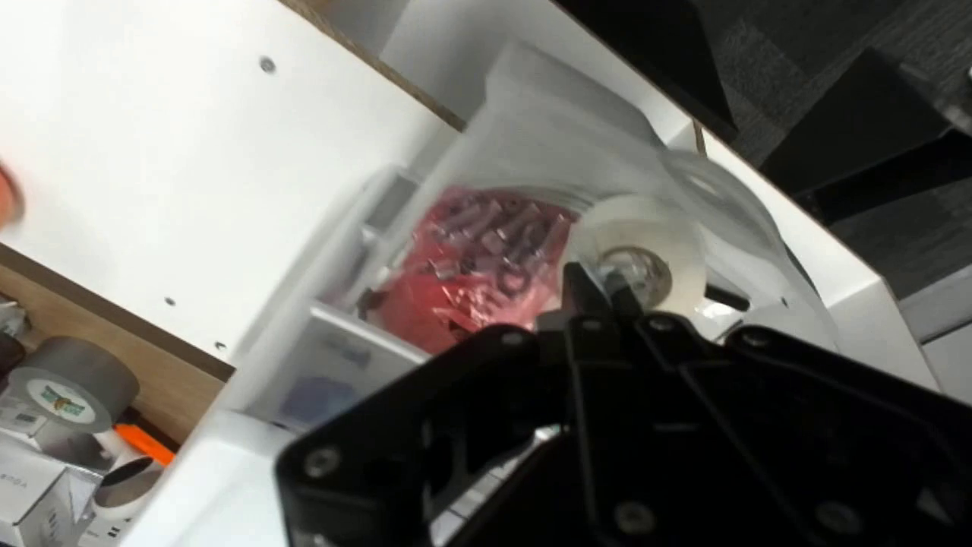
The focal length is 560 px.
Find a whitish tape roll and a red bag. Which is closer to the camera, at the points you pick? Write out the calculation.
Whitish tape roll: at (676, 235), depth ≈ 19.5 cm
Red bag: at (463, 280), depth ≈ 22.8 cm
Depths: 19.5 < 22.8
Answer: whitish tape roll
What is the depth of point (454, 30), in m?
0.546
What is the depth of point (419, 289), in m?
0.236
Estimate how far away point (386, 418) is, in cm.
9.4
